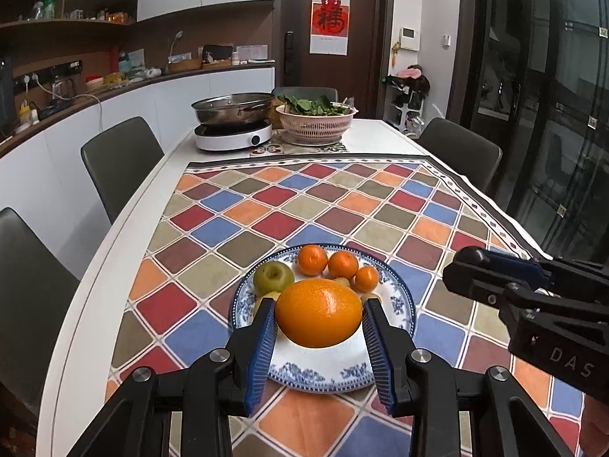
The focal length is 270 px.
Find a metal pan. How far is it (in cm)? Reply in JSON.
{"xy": [234, 110], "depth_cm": 65.4}
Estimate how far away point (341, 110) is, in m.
0.78
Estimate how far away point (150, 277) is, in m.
0.34
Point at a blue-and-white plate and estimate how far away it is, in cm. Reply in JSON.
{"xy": [341, 367], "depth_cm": 25.0}
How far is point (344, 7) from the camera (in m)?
1.70
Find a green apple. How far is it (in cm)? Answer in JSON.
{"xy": [273, 276], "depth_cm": 30.2}
